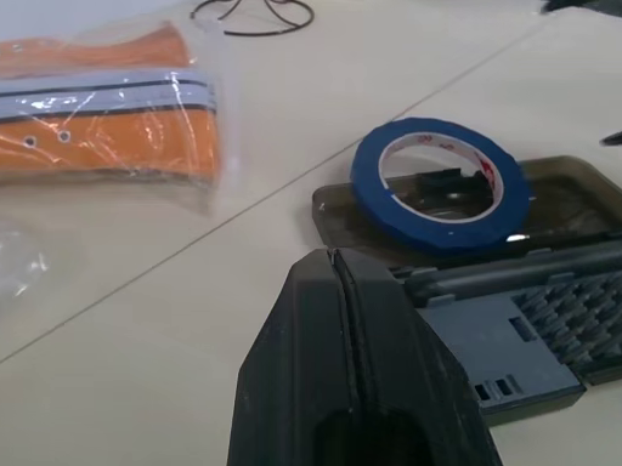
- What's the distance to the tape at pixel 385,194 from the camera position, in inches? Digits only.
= 11.6
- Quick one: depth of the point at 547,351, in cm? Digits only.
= 22.2
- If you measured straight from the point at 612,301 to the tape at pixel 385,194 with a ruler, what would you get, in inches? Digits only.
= 5.1
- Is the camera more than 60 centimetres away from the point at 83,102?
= No
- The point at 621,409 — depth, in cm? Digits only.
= 21.8
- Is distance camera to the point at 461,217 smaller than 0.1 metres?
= No
